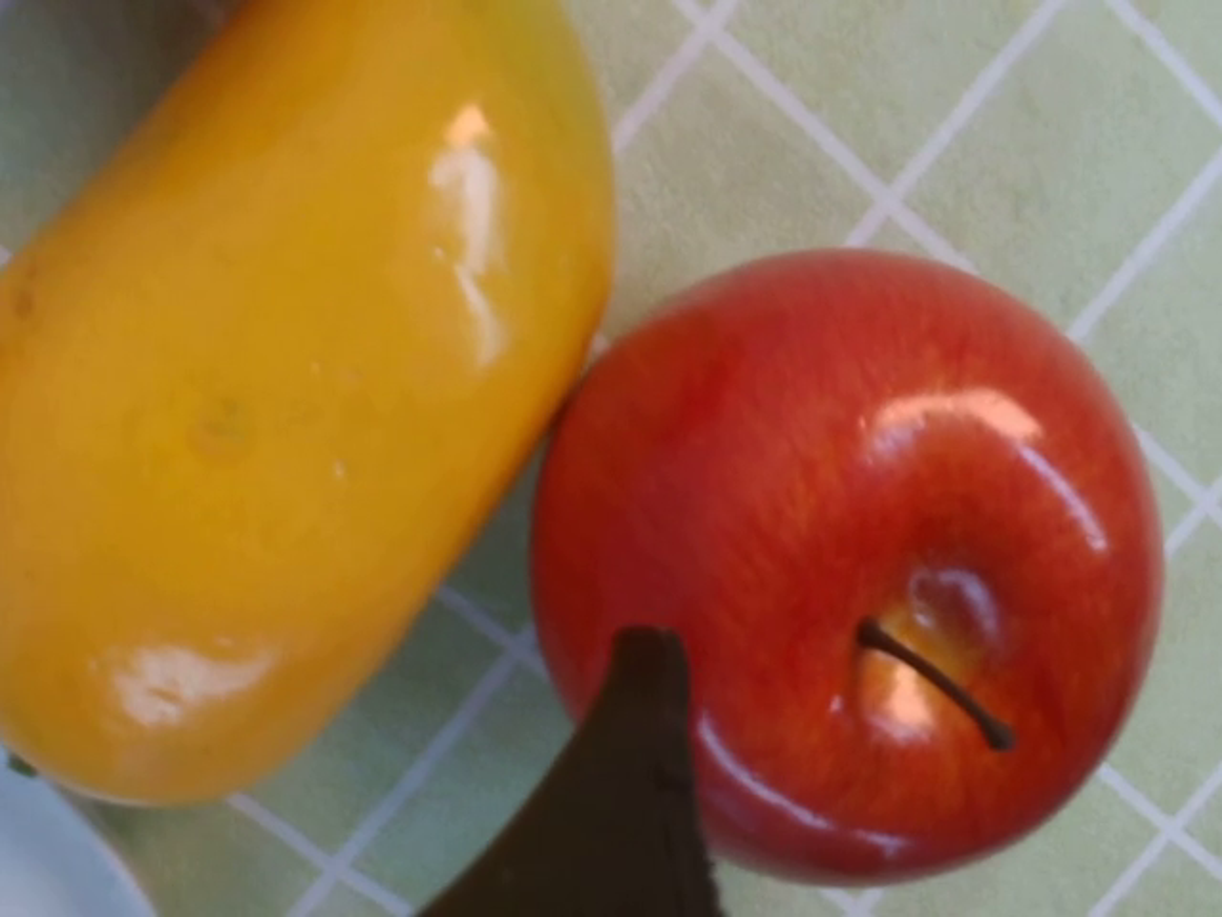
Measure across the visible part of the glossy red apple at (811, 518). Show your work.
True size ≈ 7.8 cm
Edges: (619, 341), (1089, 775)
Size in the image = sqrt((1089 - 619)^2 + (775 - 341)^2) = 640 px
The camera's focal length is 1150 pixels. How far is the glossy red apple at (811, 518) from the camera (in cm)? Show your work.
Depth = focal length * true size / size in the image = 1150 * 7.8 / 640 = 14.0 cm
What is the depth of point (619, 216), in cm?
17.9
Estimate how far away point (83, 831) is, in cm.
18.2
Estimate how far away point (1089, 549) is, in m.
0.132
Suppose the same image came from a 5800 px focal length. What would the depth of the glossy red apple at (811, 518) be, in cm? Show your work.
Depth = focal length * true size / size in the image = 5800 * 7.8 / 640 = 70.7 cm
